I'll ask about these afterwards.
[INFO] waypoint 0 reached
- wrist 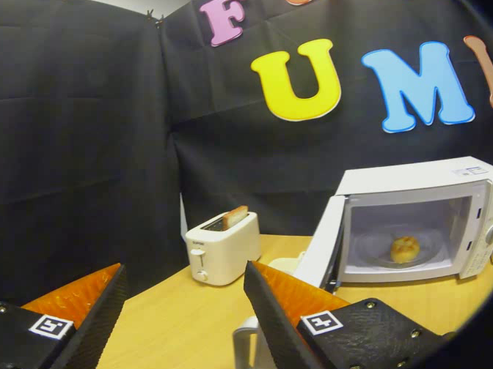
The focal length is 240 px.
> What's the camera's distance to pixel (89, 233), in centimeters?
The distance from the camera to pixel (89, 233) is 65.7 centimetres.
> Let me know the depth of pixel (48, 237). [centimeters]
The depth of pixel (48, 237) is 53.7 centimetres.
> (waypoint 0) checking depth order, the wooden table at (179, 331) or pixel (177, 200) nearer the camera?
Of the wooden table at (179, 331) and pixel (177, 200), nearest the camera position is the wooden table at (179, 331).
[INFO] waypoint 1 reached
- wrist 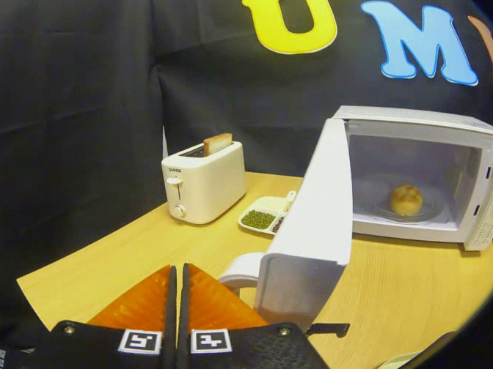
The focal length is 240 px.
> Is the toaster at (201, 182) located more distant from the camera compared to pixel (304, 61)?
no
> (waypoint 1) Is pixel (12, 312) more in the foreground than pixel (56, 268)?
no
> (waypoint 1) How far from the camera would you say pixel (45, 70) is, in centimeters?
The camera is separated from pixel (45, 70) by 44.6 centimetres.
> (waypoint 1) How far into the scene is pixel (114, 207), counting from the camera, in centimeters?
Measured from the camera, pixel (114, 207) is 77.5 centimetres away.
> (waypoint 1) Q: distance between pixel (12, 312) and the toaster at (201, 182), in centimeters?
The 3D distance between pixel (12, 312) and the toaster at (201, 182) comes to 91.3 centimetres.
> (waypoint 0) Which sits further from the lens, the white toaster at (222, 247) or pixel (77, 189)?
Of pixel (77, 189) and the white toaster at (222, 247), the more remote from the camera is pixel (77, 189).
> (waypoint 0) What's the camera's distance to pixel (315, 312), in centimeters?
The camera's distance to pixel (315, 312) comes out to 9.1 centimetres.
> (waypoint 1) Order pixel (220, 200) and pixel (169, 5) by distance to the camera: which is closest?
Looking at pixel (220, 200) and pixel (169, 5), the camera sits closer to pixel (220, 200).
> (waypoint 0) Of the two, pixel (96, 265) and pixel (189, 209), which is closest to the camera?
Between pixel (96, 265) and pixel (189, 209), the one closer to the camera is pixel (96, 265).
